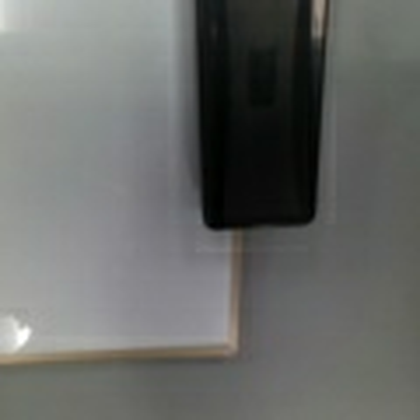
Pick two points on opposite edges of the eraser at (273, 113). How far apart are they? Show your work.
Actual span ≈ 4.7 cm
Endpoints: (201, 113), (320, 113)
Apparent span = 320 - 201 = 119 px
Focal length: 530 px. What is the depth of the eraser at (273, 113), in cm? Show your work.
Distance from the camera = focal length × actual span / apparent span = 530 × 4.7 / 119 = 20.9 cm
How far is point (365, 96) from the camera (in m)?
0.254
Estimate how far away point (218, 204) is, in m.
0.221
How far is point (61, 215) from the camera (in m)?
0.252
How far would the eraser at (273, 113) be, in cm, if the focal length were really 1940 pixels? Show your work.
Distance from the camera = focal length × actual span / apparent span = 1940 × 4.7 / 119 = 76.6 cm
